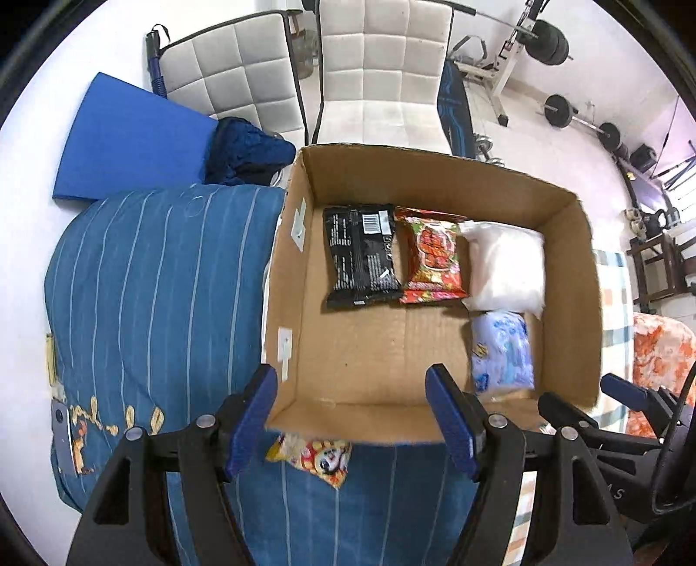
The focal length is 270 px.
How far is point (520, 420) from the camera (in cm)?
20.4
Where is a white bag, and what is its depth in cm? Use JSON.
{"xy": [505, 266], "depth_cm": 25.4}
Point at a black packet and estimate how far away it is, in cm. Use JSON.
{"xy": [361, 257], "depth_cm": 29.1}
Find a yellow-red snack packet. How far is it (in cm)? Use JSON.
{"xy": [313, 457], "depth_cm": 24.2}
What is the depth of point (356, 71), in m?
0.632
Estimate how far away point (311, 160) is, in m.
0.244
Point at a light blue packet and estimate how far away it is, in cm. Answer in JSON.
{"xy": [505, 353], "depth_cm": 25.4}
